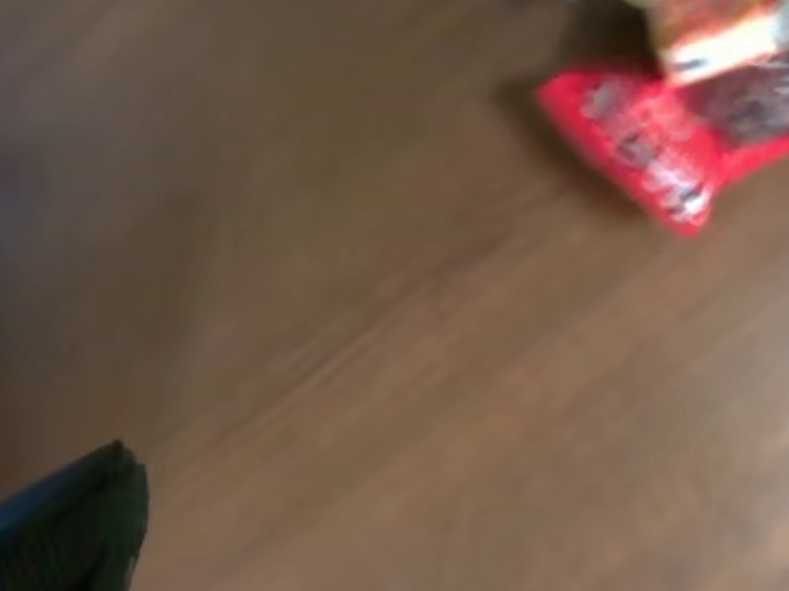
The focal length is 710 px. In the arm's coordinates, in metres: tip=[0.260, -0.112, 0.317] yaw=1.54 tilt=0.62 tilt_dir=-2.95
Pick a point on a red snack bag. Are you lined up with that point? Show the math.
Red snack bag: at (627, 121)
Going straight down, the gripper lands at: (570, 382)
Gap right in the image ≈ 0.034 m
Gap up in the image ≈ 0.142 m
Image right, in the arm's axes = (cos(yaw), sin(yaw)) = (cos(1.54), sin(1.54)) = (0.031, 1.000)
Image up, in the arm's axes = (-sin(yaw), cos(yaw)) = (-1.000, 0.031)
Move = gap right × image right + gap up × image up = 0.034 × (0.031, 1.000) + 0.142 × (-1.000, 0.031) = (-0.141, 0.038) m
Goal = tip + move = (0.260, -0.112) + (-0.141, 0.038) = (0.119, -0.074) m
Distance to move = √((-0.141)² + 0.038²) = 0.146 m
Lined up (within 0.02 m)? 0.146 ≥ 0.02, so no
